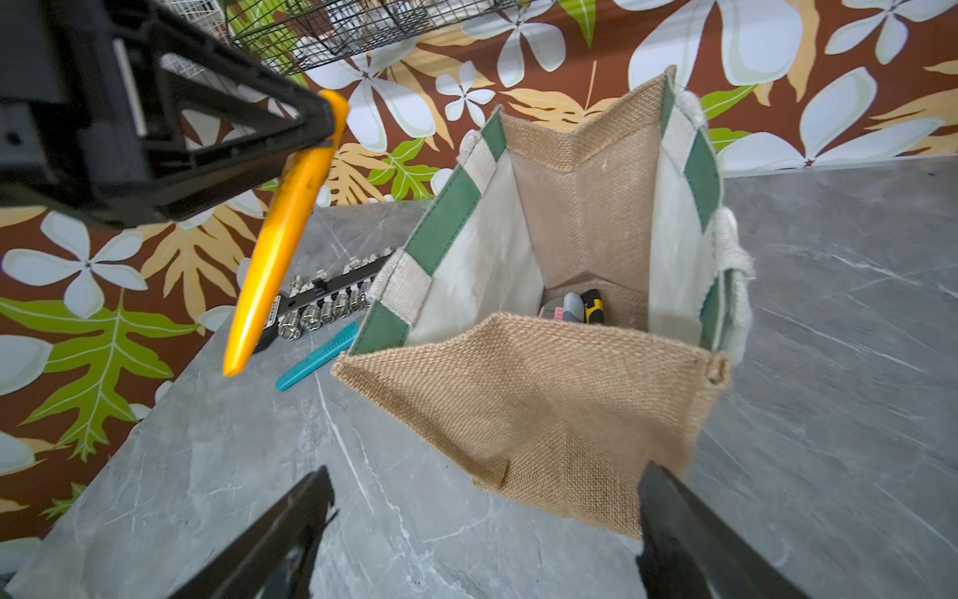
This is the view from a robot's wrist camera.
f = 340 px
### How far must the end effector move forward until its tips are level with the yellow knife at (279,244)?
3.5 in along the approach axis.

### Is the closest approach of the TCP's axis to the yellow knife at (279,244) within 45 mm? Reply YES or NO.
NO

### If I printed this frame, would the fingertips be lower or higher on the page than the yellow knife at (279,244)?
The fingertips are lower in the frame.

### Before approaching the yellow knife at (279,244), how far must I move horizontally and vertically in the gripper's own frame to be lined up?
It's 3.7 in left and 1.5 in up.

